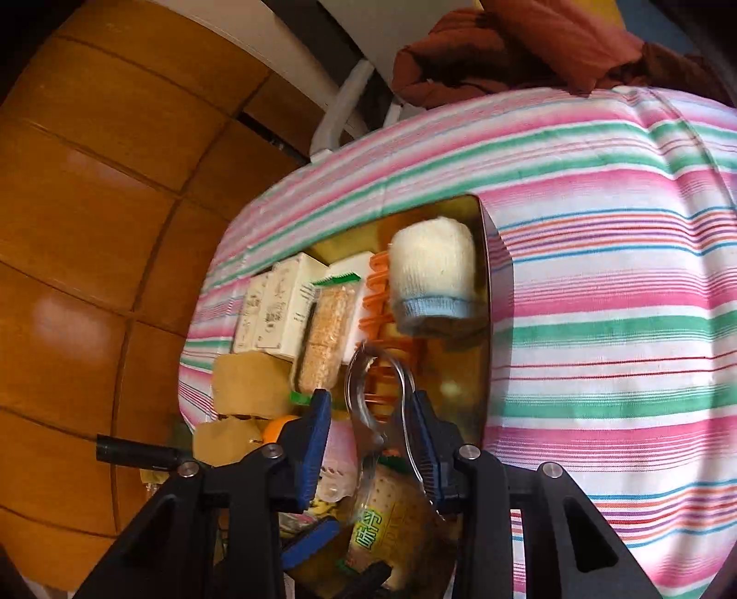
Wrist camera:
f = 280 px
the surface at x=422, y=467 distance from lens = 8 centimetres
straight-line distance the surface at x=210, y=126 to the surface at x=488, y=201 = 98 centimetres
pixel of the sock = x=432, y=277
